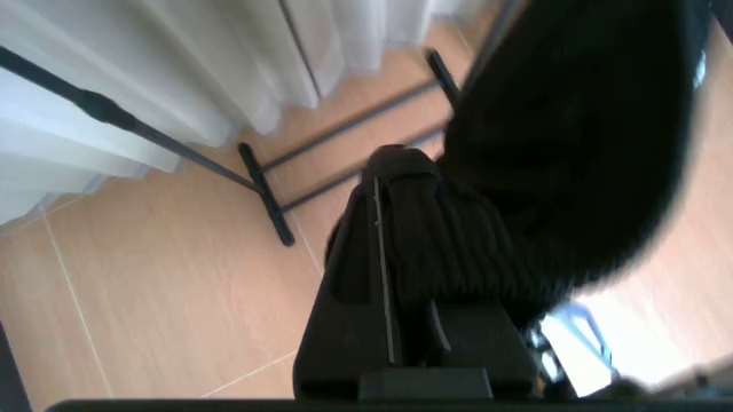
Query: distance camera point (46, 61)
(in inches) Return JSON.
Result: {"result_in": 28.5}
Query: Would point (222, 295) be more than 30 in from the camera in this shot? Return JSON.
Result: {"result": true}
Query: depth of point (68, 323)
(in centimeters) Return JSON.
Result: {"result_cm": 129.8}
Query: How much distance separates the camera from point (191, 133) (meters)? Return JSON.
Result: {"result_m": 1.178}
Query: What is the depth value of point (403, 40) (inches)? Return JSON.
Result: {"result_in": 52.0}
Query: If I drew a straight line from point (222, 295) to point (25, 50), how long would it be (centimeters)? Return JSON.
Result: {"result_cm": 85.4}
